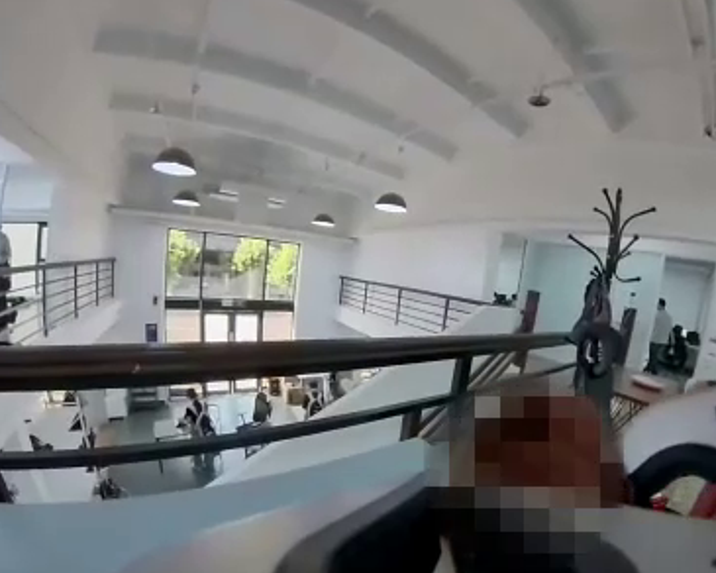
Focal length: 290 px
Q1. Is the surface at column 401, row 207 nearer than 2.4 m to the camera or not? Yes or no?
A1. no

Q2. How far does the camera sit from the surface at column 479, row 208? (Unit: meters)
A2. 4.364 m from the camera.

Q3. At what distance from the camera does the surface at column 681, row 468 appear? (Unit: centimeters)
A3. 5.8 cm from the camera.

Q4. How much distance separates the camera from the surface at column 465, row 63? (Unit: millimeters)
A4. Depth: 2737 mm.

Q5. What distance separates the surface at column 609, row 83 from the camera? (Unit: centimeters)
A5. That's 203.7 cm.

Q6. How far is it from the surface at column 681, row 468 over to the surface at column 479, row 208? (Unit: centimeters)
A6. About 481.9 cm, straight-line.

